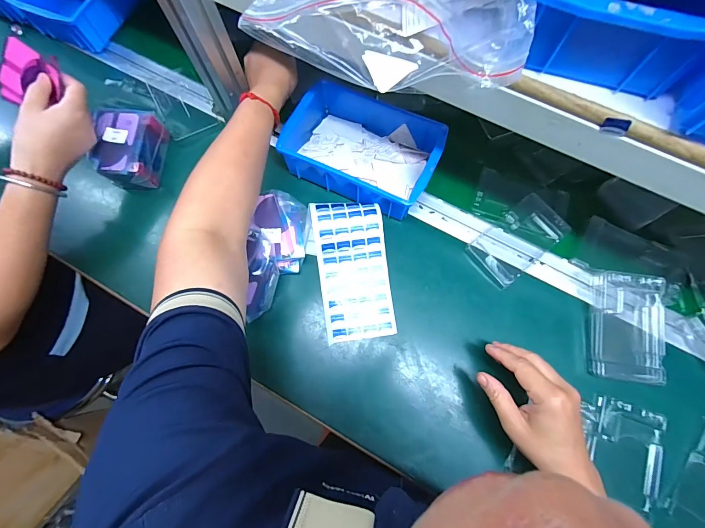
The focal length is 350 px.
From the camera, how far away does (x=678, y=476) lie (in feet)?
1.273

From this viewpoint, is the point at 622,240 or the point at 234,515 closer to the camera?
the point at 234,515

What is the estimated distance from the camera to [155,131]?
50.5 centimetres

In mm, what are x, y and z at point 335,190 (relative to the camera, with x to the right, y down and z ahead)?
(-24, -105, 490)

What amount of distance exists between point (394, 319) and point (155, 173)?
400mm

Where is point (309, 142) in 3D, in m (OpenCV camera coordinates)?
(-0.063, -0.179, 0.508)

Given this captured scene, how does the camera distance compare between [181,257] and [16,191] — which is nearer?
[181,257]

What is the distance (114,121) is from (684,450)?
2.718 feet

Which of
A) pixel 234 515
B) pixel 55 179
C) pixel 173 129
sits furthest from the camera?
pixel 173 129

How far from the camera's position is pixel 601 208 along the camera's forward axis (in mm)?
492

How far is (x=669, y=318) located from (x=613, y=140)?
0.992ft

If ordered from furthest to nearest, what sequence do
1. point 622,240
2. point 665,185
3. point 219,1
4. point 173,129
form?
1. point 173,129
2. point 622,240
3. point 219,1
4. point 665,185

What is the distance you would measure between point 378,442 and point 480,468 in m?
0.119

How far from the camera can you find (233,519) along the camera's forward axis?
171 mm

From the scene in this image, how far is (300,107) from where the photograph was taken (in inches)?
18.65

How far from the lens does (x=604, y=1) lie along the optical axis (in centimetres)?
21.5

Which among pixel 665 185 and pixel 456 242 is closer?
pixel 665 185

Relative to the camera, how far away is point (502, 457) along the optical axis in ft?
1.319

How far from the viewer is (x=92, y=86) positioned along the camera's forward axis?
596 millimetres

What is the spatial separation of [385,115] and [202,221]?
306 mm

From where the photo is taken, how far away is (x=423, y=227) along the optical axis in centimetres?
48.4

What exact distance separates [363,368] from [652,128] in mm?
360

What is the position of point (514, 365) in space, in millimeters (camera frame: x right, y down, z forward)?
(166, 104, 355)
